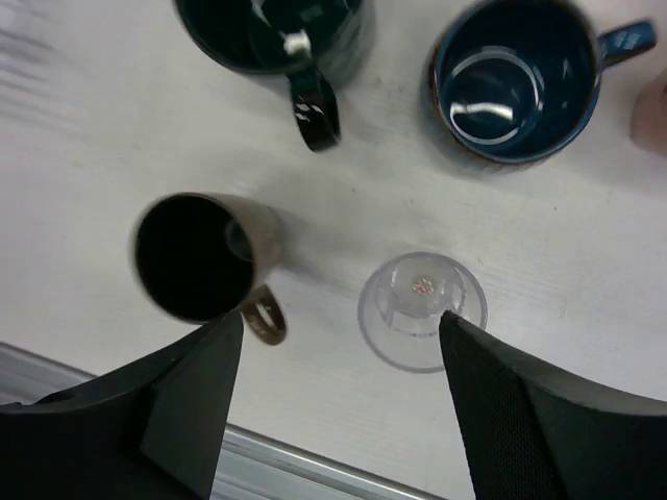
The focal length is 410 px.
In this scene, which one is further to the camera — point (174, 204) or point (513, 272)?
point (513, 272)

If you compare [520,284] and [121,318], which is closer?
[520,284]

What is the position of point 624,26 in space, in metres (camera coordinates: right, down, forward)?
(0.128, -0.104, 0.184)

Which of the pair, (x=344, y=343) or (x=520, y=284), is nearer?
(x=520, y=284)

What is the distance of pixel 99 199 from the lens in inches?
11.83

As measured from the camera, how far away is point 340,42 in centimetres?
17.9

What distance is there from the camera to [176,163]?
0.285 m

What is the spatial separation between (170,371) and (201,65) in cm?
24.3

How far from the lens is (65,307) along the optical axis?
325 mm

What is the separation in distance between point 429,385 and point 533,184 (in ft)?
0.500

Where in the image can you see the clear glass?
(417, 313)

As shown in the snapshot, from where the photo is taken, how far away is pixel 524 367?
8.7cm

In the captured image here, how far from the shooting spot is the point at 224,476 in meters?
0.328

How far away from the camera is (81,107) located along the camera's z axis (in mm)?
289

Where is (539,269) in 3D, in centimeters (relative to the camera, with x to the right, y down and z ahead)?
(12.7, 0.8, 26.2)

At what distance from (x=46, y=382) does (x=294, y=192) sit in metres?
0.267

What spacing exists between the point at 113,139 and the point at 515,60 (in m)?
0.270

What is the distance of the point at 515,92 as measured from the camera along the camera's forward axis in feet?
0.788
